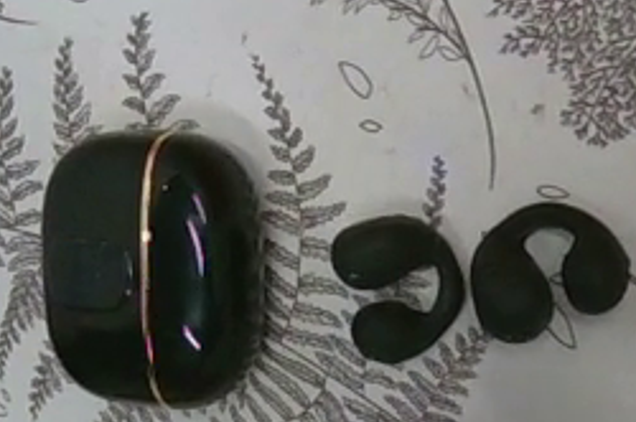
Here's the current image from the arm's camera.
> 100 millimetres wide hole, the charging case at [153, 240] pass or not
yes
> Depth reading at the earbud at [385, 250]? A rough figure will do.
178 millimetres
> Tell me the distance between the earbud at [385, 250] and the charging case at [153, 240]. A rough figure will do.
43 millimetres
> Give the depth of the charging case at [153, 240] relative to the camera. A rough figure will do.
182 millimetres
